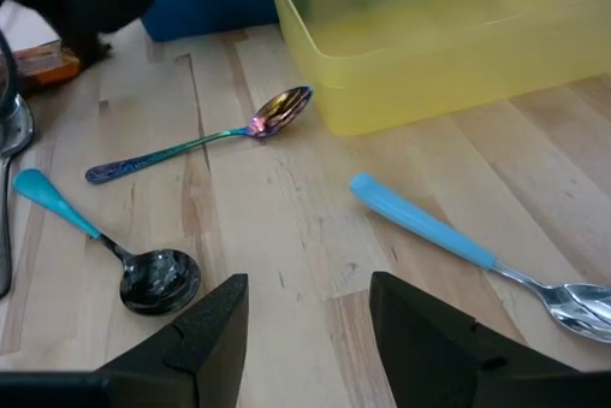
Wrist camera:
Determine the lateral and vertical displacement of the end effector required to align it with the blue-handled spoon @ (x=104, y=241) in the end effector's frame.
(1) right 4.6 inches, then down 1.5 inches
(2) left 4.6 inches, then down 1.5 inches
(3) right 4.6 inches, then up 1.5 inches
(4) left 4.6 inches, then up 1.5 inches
(2)
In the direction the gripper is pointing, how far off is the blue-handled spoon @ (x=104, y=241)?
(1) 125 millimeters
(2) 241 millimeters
(1)
